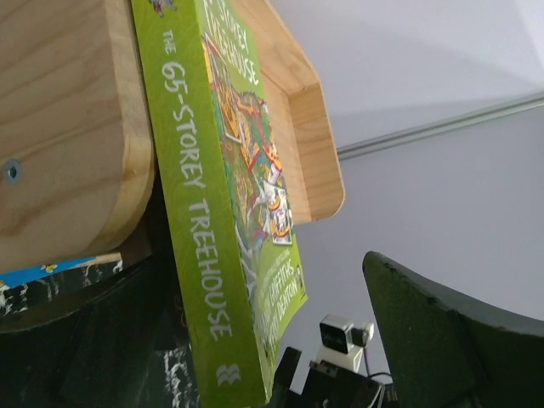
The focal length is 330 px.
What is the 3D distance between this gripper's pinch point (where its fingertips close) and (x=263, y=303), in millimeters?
28

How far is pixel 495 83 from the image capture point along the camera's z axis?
2.273 feet

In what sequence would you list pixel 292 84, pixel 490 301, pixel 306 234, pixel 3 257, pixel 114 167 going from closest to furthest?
pixel 114 167, pixel 3 257, pixel 292 84, pixel 490 301, pixel 306 234

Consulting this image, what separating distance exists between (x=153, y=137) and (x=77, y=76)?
3.3 cm

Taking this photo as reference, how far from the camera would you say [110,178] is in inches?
4.19

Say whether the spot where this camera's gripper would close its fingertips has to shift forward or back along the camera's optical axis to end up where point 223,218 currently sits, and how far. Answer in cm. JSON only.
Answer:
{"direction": "back", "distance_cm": 3.9}

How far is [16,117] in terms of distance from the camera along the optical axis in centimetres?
12.4

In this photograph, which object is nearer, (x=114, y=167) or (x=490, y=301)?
(x=114, y=167)

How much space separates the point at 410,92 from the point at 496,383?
0.723 meters

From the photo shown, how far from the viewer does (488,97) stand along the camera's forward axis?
749mm

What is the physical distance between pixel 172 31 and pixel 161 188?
5.6 cm

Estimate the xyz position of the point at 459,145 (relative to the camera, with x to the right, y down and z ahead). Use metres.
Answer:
(0.471, -0.155, 0.832)

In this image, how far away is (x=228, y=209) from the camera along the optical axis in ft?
0.361

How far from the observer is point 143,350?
107 mm

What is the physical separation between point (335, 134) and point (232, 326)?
0.795 metres

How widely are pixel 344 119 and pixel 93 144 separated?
725mm

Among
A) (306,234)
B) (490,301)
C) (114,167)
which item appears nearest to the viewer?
(114,167)

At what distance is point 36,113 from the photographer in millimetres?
120

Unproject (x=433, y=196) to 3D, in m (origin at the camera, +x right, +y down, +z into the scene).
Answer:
(0.414, -0.027, 0.849)

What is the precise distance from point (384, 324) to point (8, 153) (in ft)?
0.504

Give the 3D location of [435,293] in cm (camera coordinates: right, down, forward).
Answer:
(4.4, 2.3, 8.9)

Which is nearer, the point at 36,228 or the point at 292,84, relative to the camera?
the point at 36,228

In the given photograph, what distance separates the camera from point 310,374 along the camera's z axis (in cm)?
44.4

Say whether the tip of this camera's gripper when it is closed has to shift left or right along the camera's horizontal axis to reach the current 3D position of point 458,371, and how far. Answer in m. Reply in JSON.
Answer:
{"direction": "right", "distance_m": 0.042}

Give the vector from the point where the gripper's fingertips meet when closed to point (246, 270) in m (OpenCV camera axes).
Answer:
(-0.007, 0.003, -0.035)

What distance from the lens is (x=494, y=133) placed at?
31.60 inches

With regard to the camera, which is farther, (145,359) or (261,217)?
(261,217)
